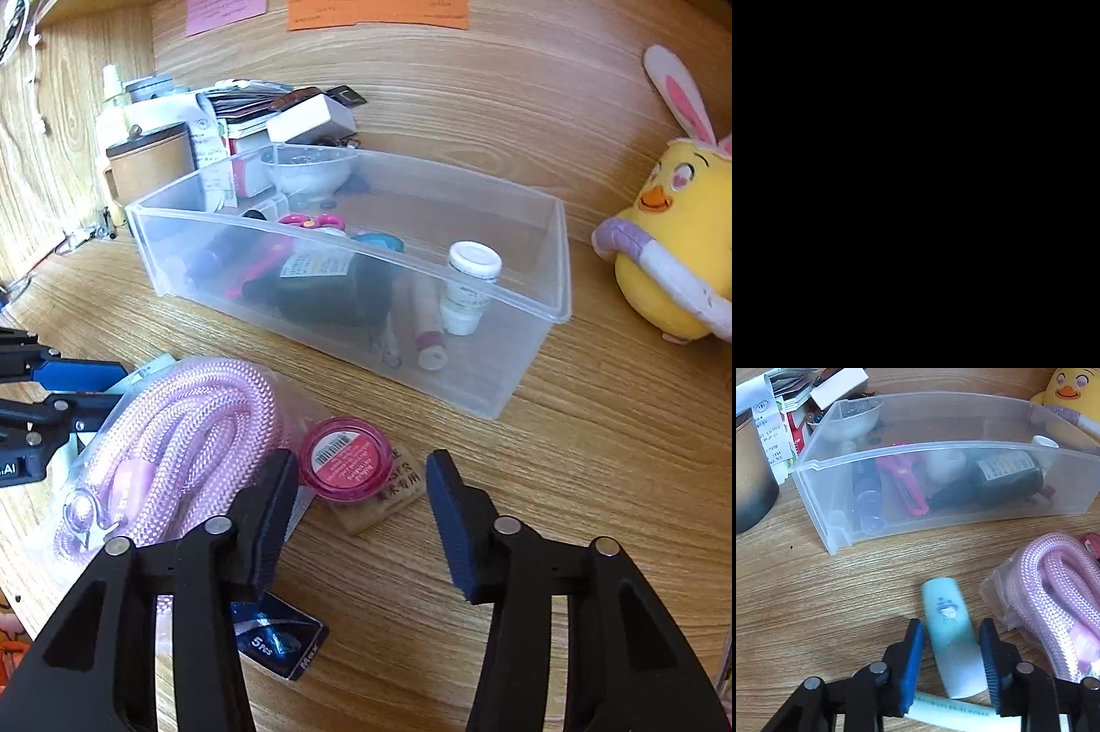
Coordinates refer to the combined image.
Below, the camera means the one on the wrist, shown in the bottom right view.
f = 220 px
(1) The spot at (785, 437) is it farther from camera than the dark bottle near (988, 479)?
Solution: Yes.
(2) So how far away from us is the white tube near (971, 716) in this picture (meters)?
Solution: Approx. 0.085 meters.
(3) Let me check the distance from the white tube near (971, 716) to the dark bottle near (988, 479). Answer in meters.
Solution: Approx. 0.145 meters.
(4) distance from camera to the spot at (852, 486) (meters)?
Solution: Approx. 0.127 meters.
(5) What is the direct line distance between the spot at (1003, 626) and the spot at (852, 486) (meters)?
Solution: Approx. 0.125 meters.
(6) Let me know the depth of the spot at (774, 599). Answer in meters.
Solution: Approx. 0.144 meters.
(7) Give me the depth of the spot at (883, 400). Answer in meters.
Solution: Approx. 0.213 meters.
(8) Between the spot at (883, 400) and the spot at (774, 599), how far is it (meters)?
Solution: Approx. 0.225 meters.
